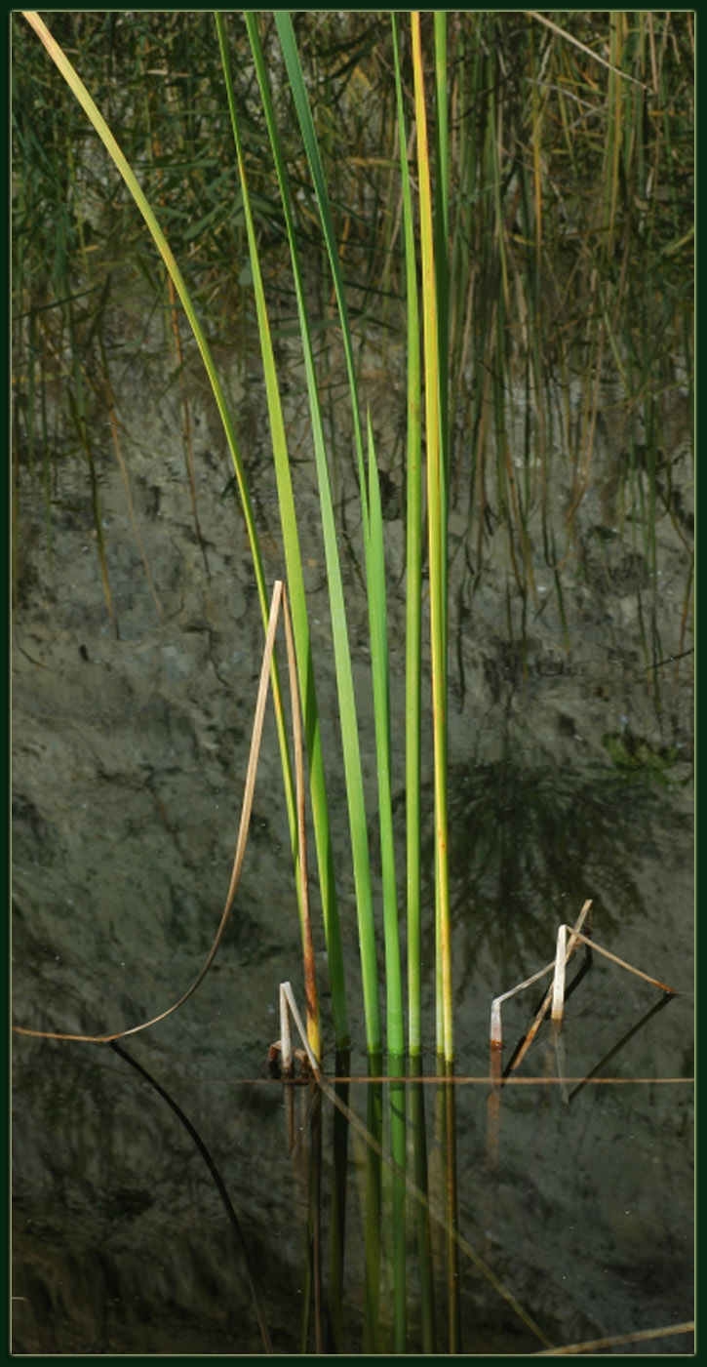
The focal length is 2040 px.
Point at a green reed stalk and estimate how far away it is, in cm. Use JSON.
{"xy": [437, 554], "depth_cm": 228.1}
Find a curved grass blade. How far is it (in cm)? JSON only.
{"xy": [335, 604], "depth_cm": 231.5}
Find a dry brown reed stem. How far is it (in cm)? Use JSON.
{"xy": [302, 846], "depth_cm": 239.2}
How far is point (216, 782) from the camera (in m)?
3.111
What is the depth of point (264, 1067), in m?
2.515
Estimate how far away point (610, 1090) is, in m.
2.495
